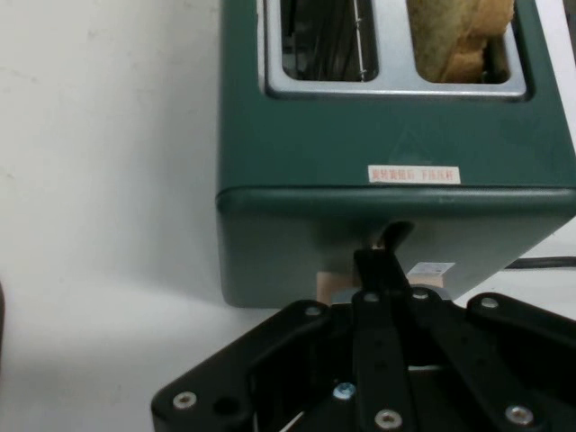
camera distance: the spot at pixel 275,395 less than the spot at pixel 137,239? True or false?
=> True.
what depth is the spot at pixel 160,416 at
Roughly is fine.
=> 4 in.
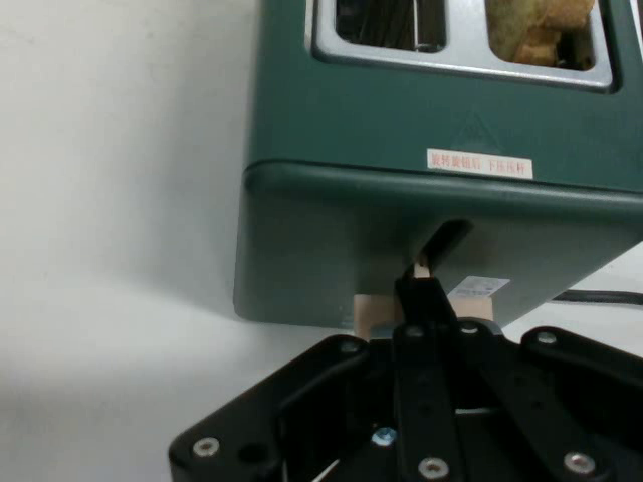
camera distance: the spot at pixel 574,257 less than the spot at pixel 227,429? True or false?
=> False.
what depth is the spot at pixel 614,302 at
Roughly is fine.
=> 13 in.
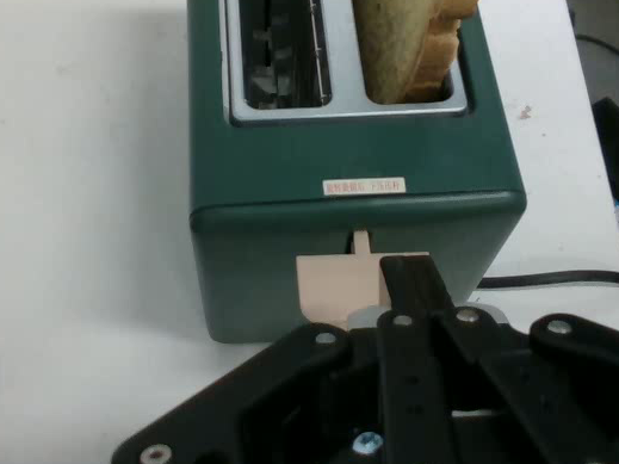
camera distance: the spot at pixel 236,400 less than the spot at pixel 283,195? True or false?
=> True.
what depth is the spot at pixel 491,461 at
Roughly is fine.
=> 4 in.
